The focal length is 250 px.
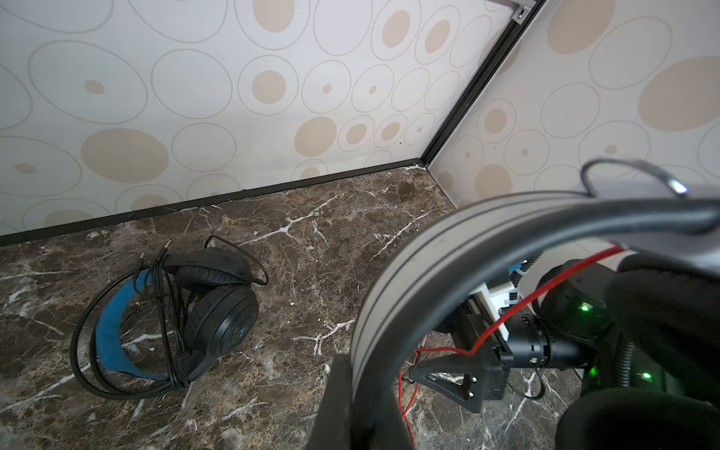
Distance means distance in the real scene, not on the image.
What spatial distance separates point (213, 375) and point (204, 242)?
0.215m

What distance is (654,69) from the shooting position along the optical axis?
43.8 centimetres

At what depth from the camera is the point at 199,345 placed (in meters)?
0.329

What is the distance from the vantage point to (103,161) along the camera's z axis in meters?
0.392

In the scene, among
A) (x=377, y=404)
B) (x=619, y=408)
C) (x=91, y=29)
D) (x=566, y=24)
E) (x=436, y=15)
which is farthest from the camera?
(x=566, y=24)

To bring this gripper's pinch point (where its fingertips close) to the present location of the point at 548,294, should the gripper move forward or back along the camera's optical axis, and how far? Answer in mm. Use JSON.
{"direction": "forward", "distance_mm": 181}

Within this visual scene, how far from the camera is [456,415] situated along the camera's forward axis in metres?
0.453

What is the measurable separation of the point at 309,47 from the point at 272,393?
0.515m

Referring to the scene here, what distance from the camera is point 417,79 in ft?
1.904

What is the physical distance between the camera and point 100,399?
12.88 inches

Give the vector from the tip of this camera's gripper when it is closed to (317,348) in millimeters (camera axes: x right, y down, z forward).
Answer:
(-67, 149, 344)

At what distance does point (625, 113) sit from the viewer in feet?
1.566

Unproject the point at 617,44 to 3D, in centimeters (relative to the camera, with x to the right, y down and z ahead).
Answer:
(48.4, -31.3, 46.6)

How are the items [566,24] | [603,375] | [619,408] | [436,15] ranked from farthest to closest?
[566,24], [436,15], [603,375], [619,408]

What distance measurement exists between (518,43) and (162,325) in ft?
2.850

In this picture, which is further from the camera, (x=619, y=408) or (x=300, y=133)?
(x=300, y=133)

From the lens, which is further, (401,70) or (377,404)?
(401,70)

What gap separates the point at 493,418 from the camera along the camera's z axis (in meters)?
0.471

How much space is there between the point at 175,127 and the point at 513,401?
77.5 cm

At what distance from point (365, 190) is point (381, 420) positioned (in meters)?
0.625

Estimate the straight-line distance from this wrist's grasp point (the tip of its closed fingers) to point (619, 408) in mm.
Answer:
163

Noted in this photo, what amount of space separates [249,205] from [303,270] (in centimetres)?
17.8

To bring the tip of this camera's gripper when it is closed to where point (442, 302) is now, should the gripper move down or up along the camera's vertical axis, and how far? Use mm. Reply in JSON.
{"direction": "up", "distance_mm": 34}

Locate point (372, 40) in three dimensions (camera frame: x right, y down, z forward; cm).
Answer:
(2.8, -31.0, 45.2)

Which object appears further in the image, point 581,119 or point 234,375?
point 581,119

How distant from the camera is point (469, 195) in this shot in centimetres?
78.8

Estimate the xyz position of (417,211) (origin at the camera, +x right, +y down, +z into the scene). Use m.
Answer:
(0.166, -0.034, 0.694)
